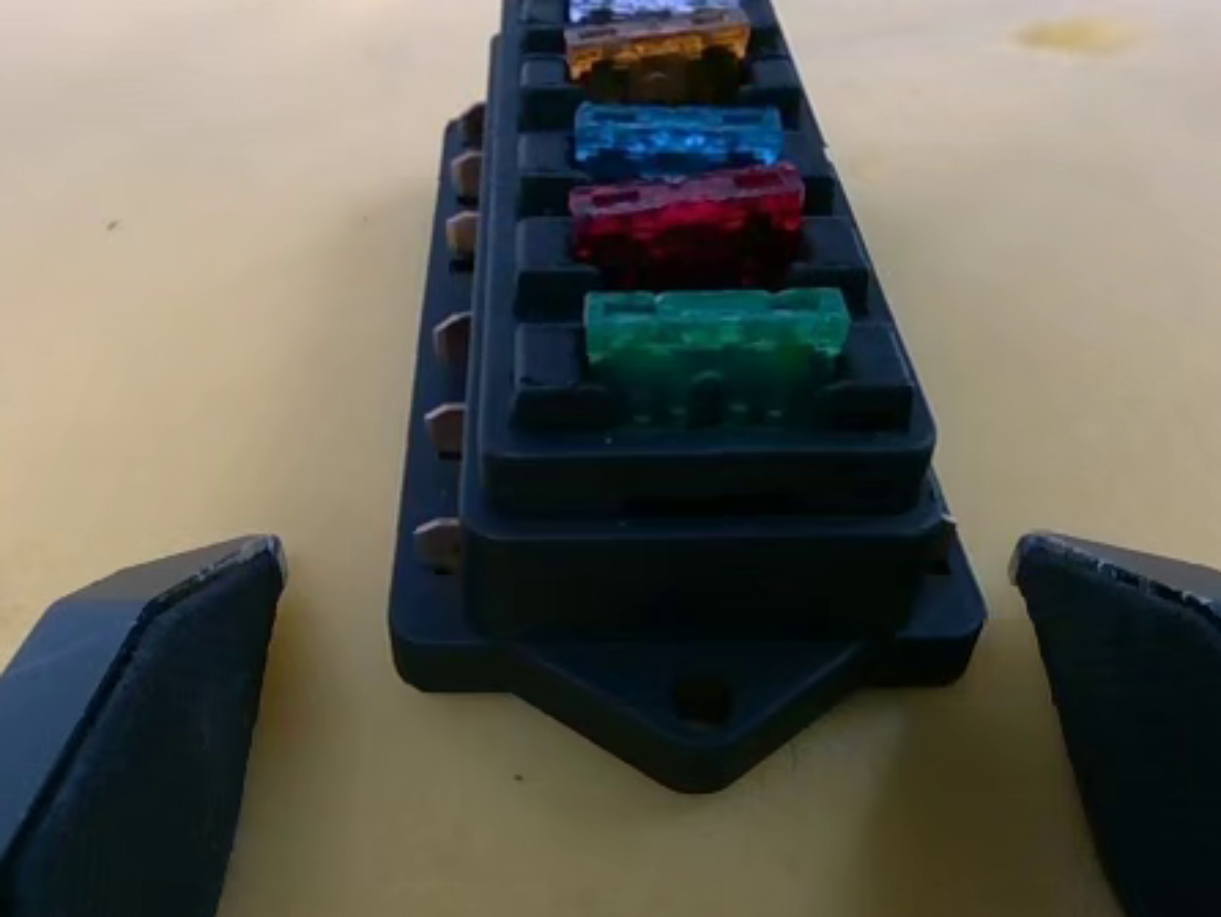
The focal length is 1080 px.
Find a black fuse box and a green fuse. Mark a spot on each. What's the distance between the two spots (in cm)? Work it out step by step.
Black fuse box: pixel (677, 589), depth ≈ 8.9 cm
Green fuse: pixel (691, 357), depth ≈ 8.8 cm
Gap across the image ≈ 1.9 cm
Depth gap = 8.9 − 8.8 = 0.1 cm
Straight-line distance = √(gap across the image² + depth gap²) = √(1.9² + 0.1²) = 1.9 cm
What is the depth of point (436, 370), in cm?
11.9
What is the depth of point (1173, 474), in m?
0.12
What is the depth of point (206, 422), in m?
0.13
